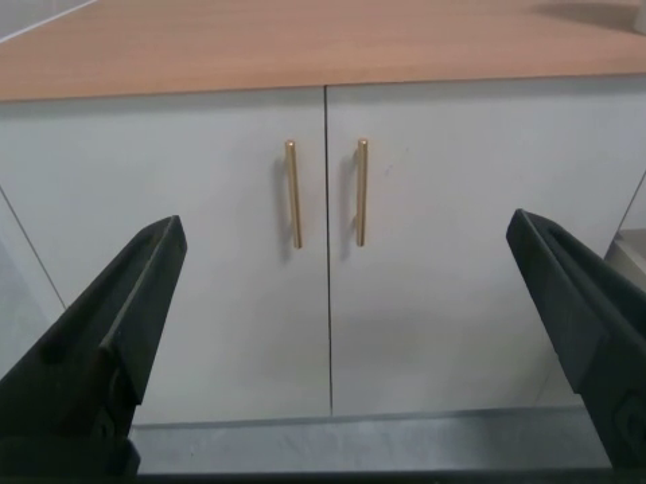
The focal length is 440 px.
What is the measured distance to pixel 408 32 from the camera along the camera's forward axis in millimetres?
572

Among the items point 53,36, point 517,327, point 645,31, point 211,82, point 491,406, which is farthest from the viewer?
point 491,406

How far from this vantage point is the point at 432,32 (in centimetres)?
57.5

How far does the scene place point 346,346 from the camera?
74.2cm

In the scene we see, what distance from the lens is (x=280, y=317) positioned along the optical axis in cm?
68.6

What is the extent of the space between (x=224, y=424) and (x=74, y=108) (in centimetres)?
73.4

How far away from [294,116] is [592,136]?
0.351m

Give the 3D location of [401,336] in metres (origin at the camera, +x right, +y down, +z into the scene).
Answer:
(0.131, 0.159, 0.734)

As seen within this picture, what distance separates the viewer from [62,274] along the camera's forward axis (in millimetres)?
605

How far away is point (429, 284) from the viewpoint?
66.0 cm

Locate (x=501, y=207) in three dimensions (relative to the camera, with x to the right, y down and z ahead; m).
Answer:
(0.233, -0.045, 0.577)

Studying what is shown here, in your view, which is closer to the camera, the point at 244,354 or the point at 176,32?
the point at 176,32

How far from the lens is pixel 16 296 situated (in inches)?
23.43

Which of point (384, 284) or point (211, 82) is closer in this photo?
point (211, 82)

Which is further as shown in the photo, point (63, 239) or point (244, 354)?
point (244, 354)

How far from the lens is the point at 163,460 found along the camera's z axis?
903 millimetres

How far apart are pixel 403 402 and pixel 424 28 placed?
2.166ft

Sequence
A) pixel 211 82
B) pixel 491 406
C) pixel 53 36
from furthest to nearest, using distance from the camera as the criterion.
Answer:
pixel 491 406 > pixel 53 36 > pixel 211 82

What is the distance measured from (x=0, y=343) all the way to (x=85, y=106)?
34.3cm

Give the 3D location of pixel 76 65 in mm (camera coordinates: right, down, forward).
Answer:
(-278, -199, 487)

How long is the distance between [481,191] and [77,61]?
511 mm

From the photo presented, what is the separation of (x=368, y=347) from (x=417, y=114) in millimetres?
411

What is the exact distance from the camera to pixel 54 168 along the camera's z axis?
1.658 feet
